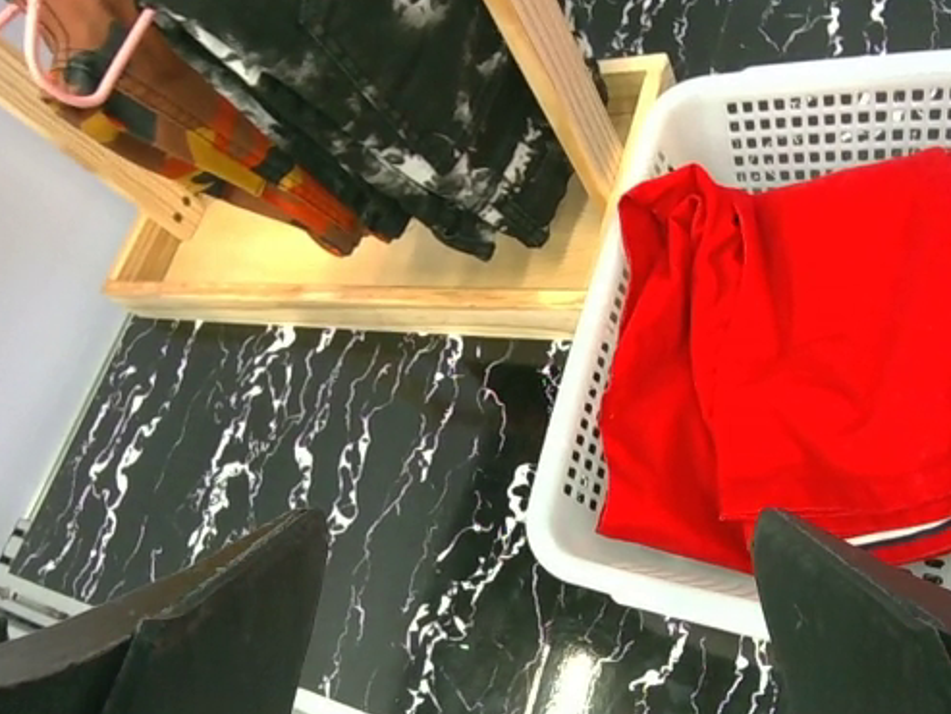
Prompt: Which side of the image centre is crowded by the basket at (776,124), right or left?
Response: Right

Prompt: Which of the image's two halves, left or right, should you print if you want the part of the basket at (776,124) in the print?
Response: Right

